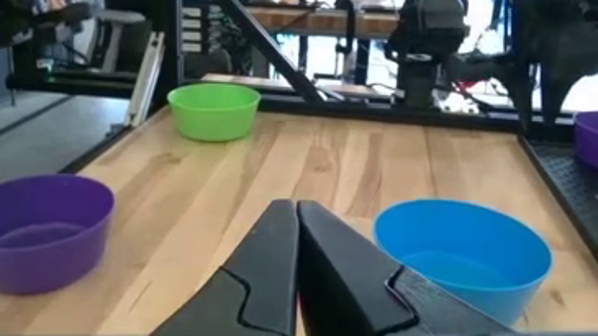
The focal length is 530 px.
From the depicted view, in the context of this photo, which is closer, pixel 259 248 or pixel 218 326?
pixel 218 326

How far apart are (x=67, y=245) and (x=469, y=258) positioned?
30.5 centimetres

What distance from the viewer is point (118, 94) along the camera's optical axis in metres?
0.817

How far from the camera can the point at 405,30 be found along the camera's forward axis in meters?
0.715

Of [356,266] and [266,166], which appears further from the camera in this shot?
[266,166]

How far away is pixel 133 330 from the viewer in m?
0.345

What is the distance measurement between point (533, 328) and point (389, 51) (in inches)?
18.20

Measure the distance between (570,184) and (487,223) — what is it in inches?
8.51

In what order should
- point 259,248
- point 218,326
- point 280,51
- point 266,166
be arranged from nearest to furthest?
point 218,326
point 259,248
point 266,166
point 280,51

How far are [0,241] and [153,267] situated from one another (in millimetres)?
131

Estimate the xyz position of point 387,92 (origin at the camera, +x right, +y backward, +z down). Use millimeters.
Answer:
(134, -823, -116)

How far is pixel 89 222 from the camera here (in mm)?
436

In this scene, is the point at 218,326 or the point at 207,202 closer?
the point at 218,326

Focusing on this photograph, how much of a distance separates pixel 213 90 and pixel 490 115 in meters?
0.381

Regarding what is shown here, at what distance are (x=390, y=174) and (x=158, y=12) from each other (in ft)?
1.344

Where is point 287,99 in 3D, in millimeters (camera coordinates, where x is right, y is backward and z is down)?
(-18, -781, -102)

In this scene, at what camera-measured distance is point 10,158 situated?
2614mm

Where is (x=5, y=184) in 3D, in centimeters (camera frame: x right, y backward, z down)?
(-24.3, -42.2, 1.4)

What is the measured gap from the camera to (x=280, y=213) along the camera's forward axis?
0.323ft

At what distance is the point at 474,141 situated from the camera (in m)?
0.709

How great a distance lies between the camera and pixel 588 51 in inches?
19.67

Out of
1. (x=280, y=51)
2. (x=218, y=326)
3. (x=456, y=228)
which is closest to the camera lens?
(x=218, y=326)

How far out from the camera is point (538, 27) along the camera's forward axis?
53.4 centimetres
